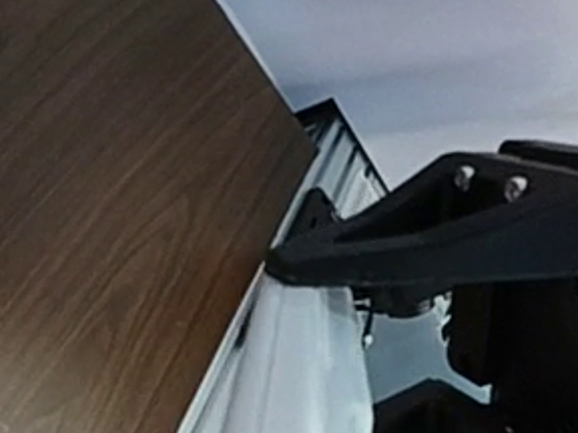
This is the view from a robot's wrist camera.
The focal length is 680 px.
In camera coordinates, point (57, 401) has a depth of 38.5 cm.
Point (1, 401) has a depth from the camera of 35.5 cm.
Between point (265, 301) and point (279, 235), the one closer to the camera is point (265, 301).
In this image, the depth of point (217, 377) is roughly 50.2 cm.
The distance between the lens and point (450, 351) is 20.9 cm.
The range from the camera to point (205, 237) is 53.3 cm.
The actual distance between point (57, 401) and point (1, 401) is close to 3.9 cm.
